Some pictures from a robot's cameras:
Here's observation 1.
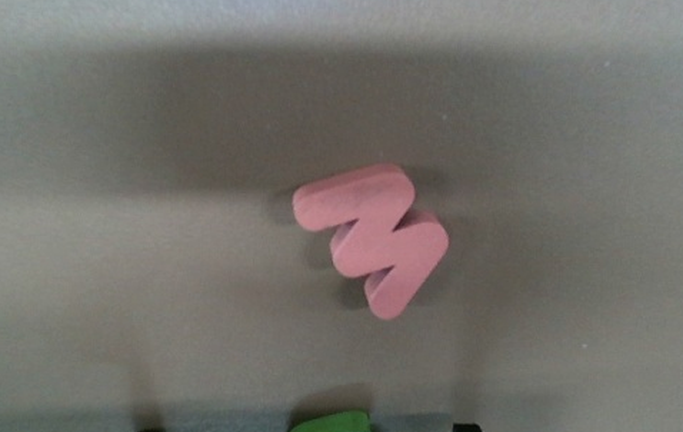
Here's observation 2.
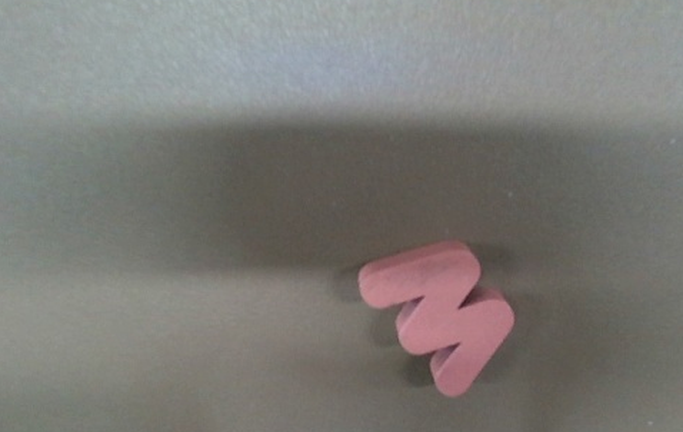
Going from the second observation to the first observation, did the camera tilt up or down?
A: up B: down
B: down
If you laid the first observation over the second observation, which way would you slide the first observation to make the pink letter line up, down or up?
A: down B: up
A: down
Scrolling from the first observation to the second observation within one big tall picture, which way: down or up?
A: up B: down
A: up
